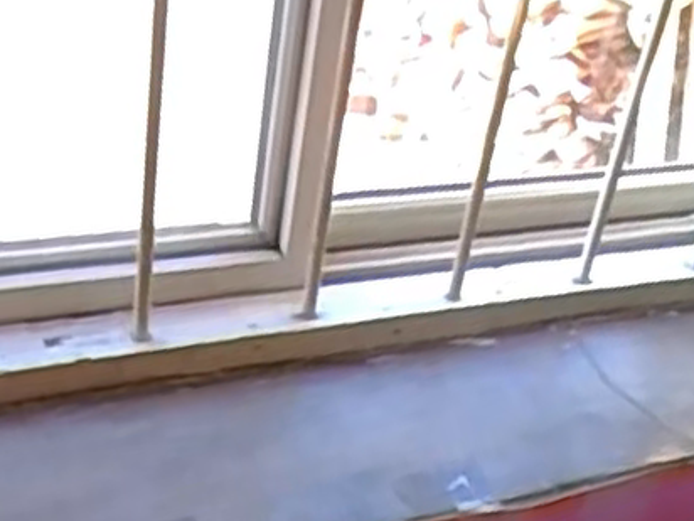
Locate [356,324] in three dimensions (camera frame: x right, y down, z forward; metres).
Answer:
(0.009, 0.063, 1.100)

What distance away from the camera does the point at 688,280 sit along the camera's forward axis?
1234 mm

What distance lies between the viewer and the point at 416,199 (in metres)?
1.197

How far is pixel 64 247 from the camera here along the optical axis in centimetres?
103.5

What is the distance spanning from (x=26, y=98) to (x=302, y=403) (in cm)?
37.6

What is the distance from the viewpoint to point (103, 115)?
1.077m

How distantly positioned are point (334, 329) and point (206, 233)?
156 millimetres

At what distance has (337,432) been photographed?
3.303 feet

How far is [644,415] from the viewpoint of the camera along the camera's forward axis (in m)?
1.046

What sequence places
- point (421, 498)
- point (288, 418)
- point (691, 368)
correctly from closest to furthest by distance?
point (421, 498)
point (288, 418)
point (691, 368)

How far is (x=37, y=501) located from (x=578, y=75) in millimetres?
2280

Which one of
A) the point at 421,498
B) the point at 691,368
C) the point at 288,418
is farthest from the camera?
the point at 691,368

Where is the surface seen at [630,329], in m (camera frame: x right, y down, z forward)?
(0.298, 0.073, 1.176)

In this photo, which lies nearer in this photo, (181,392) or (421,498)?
(421,498)

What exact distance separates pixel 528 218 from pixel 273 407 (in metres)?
0.380

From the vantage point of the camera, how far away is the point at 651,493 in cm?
102.2

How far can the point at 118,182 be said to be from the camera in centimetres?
113.6

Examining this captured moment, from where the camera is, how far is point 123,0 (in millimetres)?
966

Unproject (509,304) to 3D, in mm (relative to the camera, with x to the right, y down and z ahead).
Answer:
(169, 46, 1164)

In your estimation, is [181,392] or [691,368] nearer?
[181,392]

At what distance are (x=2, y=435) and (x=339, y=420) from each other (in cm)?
29.1

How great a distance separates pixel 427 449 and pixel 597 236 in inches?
13.77

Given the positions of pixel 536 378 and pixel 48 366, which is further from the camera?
pixel 536 378
